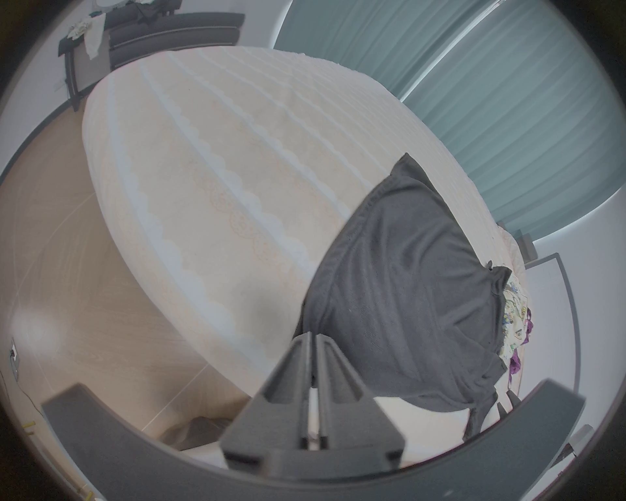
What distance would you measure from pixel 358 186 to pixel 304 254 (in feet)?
0.420

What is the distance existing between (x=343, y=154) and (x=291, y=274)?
19.3 cm

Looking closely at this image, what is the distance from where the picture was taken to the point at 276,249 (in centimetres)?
13.4

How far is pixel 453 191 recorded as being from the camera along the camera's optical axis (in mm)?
440

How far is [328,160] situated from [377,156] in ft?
0.421

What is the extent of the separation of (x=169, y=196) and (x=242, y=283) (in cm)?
9.7

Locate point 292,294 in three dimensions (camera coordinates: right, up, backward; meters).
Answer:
(-0.015, -0.033, -0.127)

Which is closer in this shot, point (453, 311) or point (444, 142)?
point (453, 311)

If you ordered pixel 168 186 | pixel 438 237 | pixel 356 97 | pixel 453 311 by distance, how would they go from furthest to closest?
pixel 356 97, pixel 438 237, pixel 453 311, pixel 168 186

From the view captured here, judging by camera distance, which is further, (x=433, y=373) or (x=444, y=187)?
(x=444, y=187)

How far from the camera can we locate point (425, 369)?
13.9 cm

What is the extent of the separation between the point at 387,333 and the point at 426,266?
0.124 metres

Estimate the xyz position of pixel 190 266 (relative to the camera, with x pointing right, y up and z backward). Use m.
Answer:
(-0.086, -0.011, -0.104)

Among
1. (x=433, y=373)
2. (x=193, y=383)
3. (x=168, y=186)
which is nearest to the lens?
(x=168, y=186)

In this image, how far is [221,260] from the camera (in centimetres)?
11.4

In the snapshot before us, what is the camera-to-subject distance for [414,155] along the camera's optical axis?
1.254 feet

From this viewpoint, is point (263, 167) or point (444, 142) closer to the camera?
point (263, 167)

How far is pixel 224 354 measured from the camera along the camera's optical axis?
0.321 feet

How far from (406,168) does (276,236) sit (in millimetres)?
293

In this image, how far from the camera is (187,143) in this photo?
131 mm

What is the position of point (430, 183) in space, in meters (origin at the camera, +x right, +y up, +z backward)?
(0.254, 0.143, -0.303)

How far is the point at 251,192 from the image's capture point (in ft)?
0.469

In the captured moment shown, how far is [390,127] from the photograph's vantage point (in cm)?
39.2
